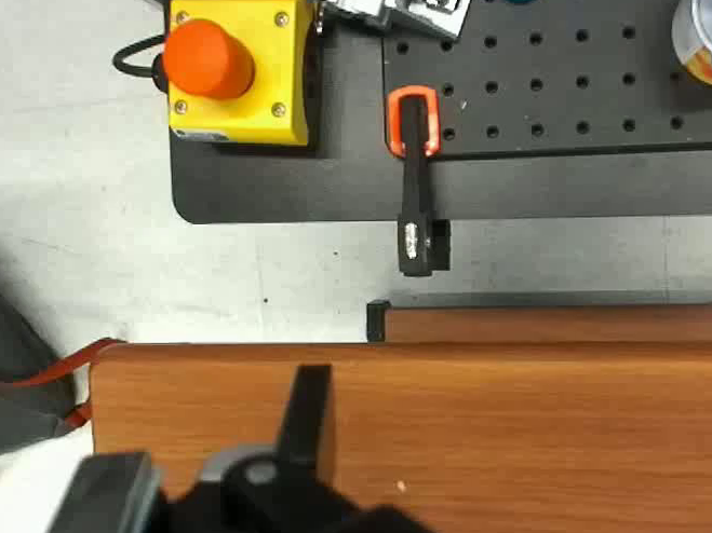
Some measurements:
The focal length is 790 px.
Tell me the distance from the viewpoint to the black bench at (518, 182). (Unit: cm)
about 47.2 centimetres
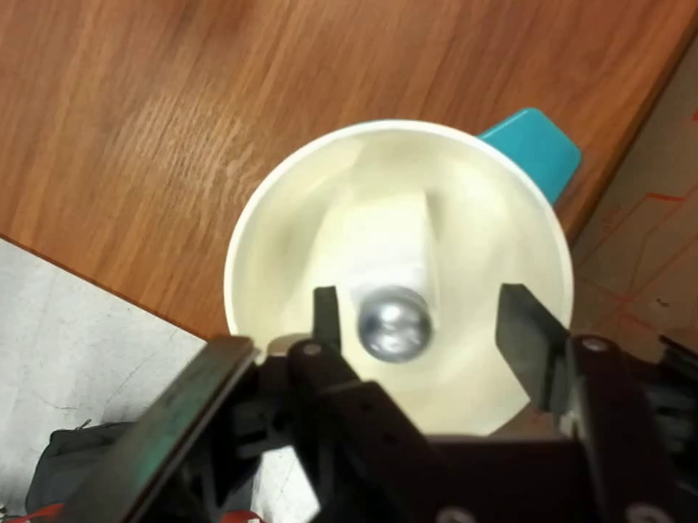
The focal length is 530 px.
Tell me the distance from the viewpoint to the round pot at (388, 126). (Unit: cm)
about 18.1 centimetres
